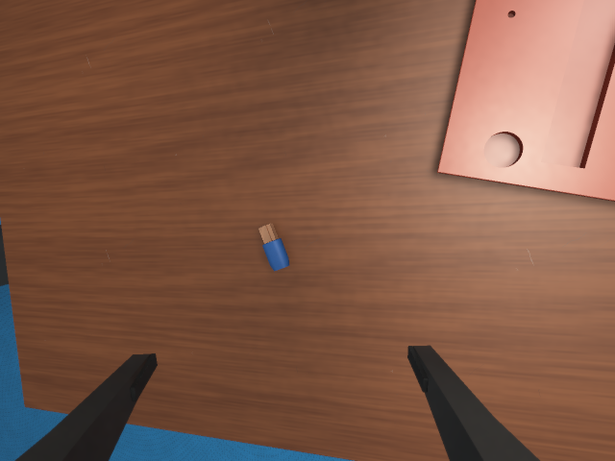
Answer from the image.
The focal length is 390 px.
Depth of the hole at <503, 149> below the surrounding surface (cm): 1.1
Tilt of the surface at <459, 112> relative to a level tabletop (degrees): 0
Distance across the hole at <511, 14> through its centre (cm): 0.5
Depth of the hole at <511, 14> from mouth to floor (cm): 0.5
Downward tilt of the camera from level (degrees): 72
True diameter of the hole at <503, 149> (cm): 2.5
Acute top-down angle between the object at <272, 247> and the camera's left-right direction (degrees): 68
